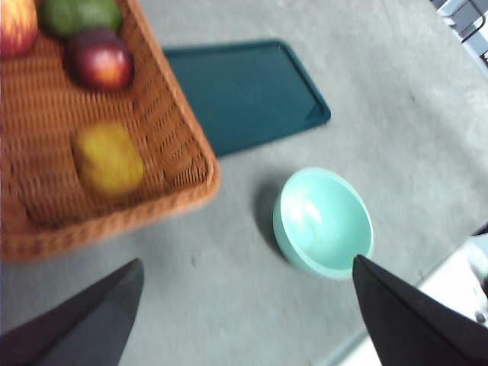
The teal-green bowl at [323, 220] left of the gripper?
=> nope
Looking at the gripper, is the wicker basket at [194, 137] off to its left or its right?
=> left
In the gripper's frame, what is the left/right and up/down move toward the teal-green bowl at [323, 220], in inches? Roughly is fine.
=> 4in to the right / 5in down
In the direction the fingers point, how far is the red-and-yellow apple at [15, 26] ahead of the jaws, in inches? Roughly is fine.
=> 9in
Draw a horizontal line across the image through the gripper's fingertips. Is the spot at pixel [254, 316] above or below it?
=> below
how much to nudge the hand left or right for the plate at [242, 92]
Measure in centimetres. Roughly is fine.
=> 1cm to the left
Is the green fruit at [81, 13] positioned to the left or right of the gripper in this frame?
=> left
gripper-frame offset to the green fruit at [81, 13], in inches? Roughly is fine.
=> 7in to the left / 4in up / 11in forward
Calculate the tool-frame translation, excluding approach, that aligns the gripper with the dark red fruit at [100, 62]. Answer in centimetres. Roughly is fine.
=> 15cm to the left / 6cm up
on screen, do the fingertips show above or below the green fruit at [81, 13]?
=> below
